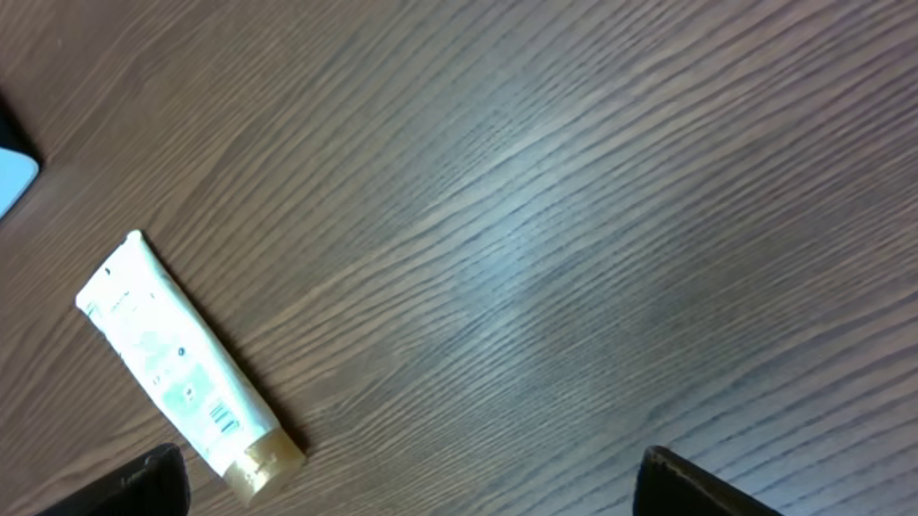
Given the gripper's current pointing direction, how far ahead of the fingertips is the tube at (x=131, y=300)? 0.26 m
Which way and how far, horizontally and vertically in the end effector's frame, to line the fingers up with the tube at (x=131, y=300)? 0.20 m to the left; 0.09 m down
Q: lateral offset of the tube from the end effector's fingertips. 0.20 m to the left
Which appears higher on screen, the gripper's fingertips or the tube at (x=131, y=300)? the tube at (x=131, y=300)
